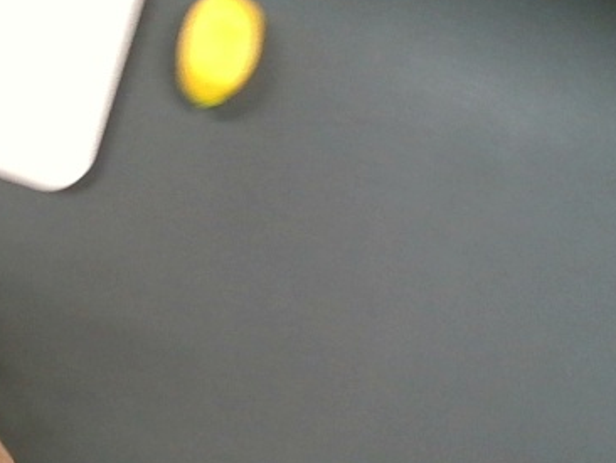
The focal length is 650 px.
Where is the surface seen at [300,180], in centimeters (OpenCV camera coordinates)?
(-0.8, -4.1, 54.8)

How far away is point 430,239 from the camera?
566 mm

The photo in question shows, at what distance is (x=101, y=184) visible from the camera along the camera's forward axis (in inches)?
20.95

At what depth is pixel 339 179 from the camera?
1.806 feet

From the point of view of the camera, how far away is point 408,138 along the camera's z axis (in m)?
0.550

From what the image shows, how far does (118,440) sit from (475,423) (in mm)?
328

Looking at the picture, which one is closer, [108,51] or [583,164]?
[108,51]

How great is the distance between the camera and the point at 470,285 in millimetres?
576

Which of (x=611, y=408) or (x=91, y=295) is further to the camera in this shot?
(x=611, y=408)

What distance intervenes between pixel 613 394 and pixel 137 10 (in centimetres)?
52.7

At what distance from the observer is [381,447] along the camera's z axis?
0.594 metres

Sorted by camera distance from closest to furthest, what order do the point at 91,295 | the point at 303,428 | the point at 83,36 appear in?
the point at 83,36, the point at 91,295, the point at 303,428

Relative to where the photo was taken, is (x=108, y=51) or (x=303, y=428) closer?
(x=108, y=51)

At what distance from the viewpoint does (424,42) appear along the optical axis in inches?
21.24

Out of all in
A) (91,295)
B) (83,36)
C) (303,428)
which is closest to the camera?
(83,36)

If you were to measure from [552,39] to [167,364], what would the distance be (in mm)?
413

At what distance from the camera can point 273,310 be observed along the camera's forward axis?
563 mm

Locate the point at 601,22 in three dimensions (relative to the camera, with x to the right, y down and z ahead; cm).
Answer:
(22.6, -16.0, 55.1)

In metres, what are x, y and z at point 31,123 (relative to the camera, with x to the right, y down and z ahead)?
(-0.225, -0.088, 0.517)

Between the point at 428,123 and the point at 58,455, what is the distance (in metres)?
0.441

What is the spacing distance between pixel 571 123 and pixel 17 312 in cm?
49.1

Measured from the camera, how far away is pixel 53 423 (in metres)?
0.562

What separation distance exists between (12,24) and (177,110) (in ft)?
0.474
